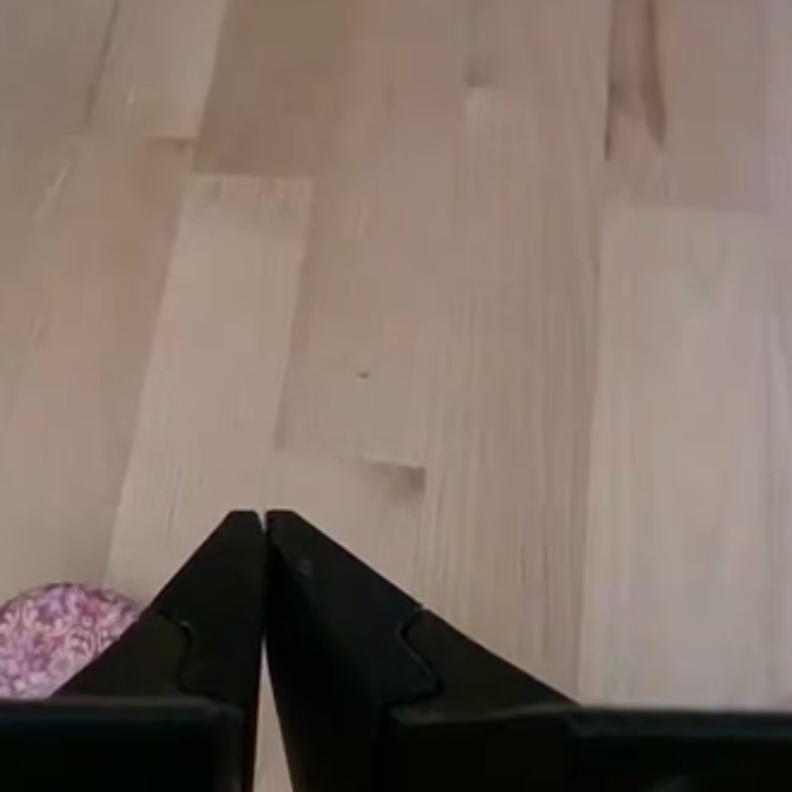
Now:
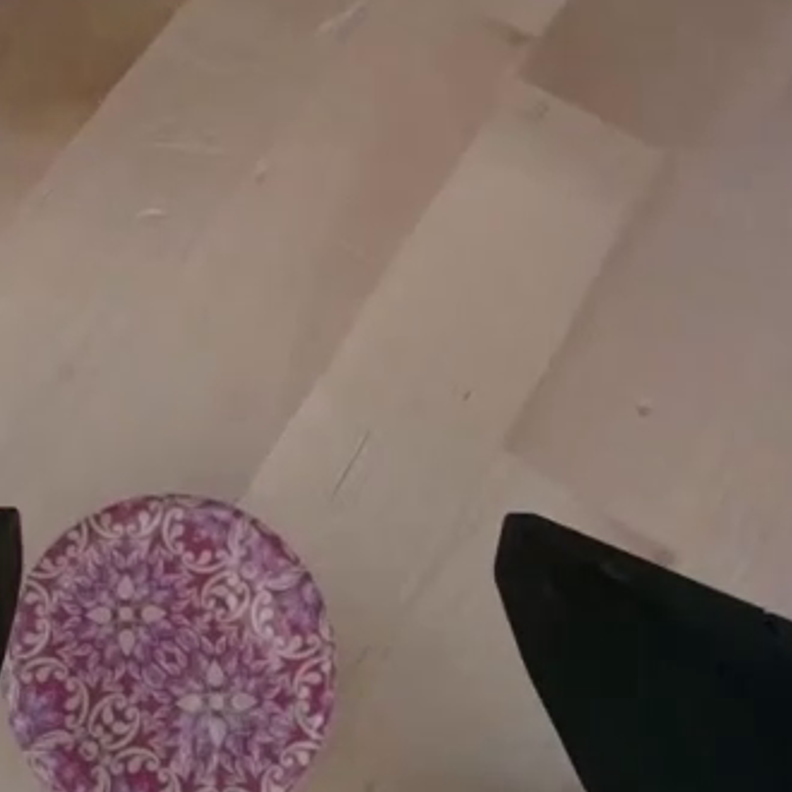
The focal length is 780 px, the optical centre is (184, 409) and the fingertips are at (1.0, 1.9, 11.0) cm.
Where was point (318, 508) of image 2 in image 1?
[162, 553]
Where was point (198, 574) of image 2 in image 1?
[57, 638]
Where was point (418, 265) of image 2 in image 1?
[170, 346]
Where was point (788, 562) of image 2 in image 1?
[508, 436]
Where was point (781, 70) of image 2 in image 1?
[376, 79]
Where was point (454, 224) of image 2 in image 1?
[184, 304]
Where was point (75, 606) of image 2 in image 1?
out of view
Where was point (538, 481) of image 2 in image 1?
[308, 461]
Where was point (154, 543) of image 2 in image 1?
[21, 630]
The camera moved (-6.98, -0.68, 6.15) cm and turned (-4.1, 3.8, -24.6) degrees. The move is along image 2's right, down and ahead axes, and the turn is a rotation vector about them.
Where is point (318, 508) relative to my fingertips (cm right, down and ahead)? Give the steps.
Same point in image 1: (162, 553)
Lens distortion: small
Corrected for the turn = (162, 553) rotated by (4.1, -3.8, 24.6) degrees = (66, 465)
Parallax in x = 66 − 318 = -252 px
Pixels from centre = 66 − 184 = -118 px
Depth = (focal length × move right − pixels from centre × move ahead) ÷ parallax = (780 × (-6.98) − (-118) × 6.15) ÷ (-252) = (-5444.4 − (-725.7)) ÷ (-252) = -4718.7 ÷ (-252) = 18.7 cm
Right of the camera = (x − centre x) × depth ÷ focal length = (318 − 184) × 18.7 ÷ 780 = 3.2 cm
Down from the camera = (y − centre y) × depth ÷ focal length = (508 − 409) × 18.7 ÷ 780 = 2.4 cm
From the fingertips = (right, down, depth) − fingertips = (3.2, 2.4, 18.7) − (1.0, 1.9, 11.0) = (2.2, 0.5, 7.7) cm
Would the fingertips close on that exact spot? no
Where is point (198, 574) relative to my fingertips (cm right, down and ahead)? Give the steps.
Same point in image 1: (57, 638)
Lens distortion: small
Corrected for the turn = (57, 638) rotated by (4.1, -3.8, 24.6) degrees = (-66, 499)
Parallax in x = -66 − 198 = -264 px
Pixels from centre = -66 − 184 = -250 px
Depth = (focal length × move right − pixels from centre × move ahead) ÷ parallax = (780 × (-6.98) − (-250) × 6.15) ÷ (-264) = (-5444.4 − (-1537.5)) ÷ (-264) = -3906.9 ÷ (-264) = 14.8 cm
Right of the camera = (x − centre x) × depth ÷ focal length = (198 − 184) × 14.8 ÷ 780 = 0.3 cm
Down from the camera = (y − centre y) × depth ÷ focal length = (574 − 409) × 14.8 ÷ 780 = 3.1 cm
From the fingertips = (right, down, depth) − fingertips = (0.3, 3.1, 14.8) − (1.0, 1.9, 11.0) = (-0.7, 1.2, 3.8) cm
Would the fingertips close on that exact spot? no
